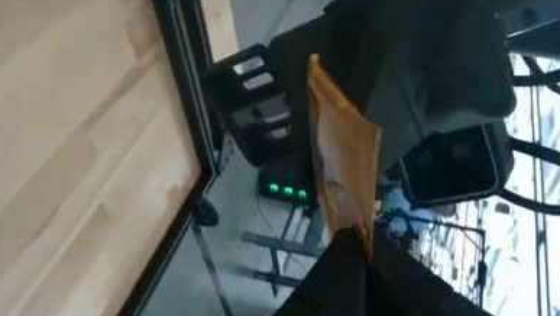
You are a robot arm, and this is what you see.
Please compare point column 26, row 122 and point column 278, row 86 and say which is nearer to the camera.
1: point column 278, row 86 2: point column 26, row 122
1

Please compare point column 236, row 277 and point column 5, row 55 and say which is nearer to the camera.
1: point column 5, row 55 2: point column 236, row 277
1

Please compare point column 18, row 223 and point column 264, row 254 and say which is nearer to the camera.
1: point column 18, row 223 2: point column 264, row 254
1

Depth estimate for point column 9, row 51, please.
1: 21.4 centimetres 2: 38.1 centimetres
2

